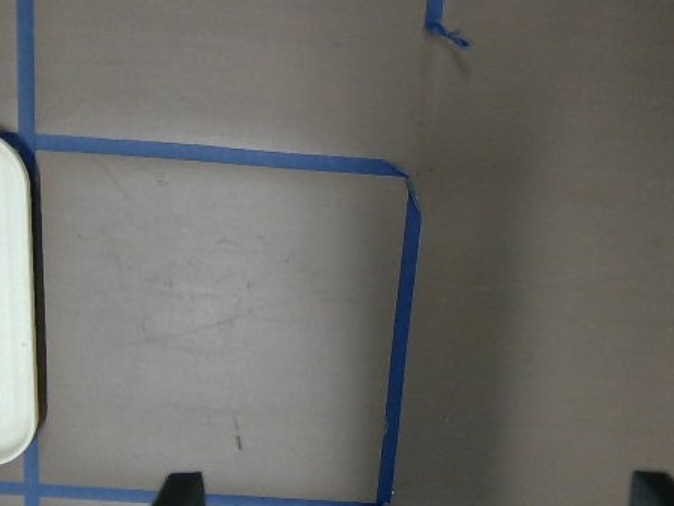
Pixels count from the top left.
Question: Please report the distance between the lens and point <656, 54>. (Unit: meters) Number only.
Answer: 0.411

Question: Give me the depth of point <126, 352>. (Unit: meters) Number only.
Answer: 0.461

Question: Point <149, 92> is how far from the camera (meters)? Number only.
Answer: 0.421

